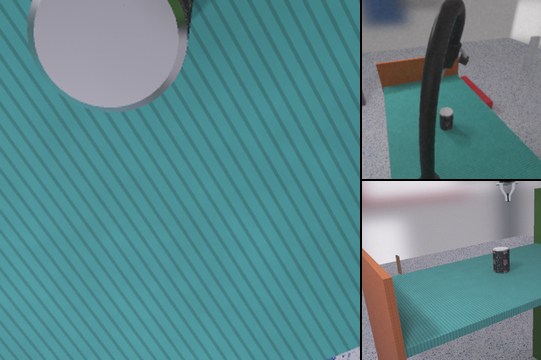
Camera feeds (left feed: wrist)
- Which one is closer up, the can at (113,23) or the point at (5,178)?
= can at (113,23)
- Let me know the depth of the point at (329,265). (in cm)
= 47.3
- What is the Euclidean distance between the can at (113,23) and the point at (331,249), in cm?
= 25.0
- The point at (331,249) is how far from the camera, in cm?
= 46.7
